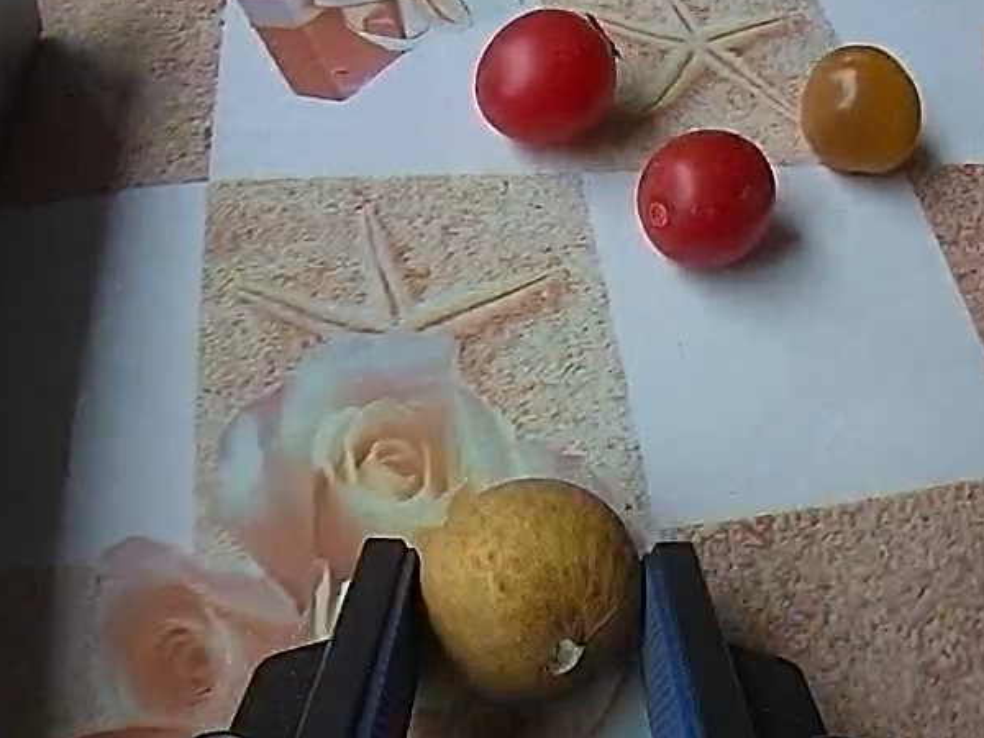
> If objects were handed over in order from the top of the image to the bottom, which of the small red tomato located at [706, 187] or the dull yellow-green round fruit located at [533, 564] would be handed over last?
the dull yellow-green round fruit
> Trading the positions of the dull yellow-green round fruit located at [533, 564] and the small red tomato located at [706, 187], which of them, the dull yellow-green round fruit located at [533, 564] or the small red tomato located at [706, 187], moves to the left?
the small red tomato
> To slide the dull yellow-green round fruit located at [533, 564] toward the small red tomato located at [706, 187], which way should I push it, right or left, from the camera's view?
right
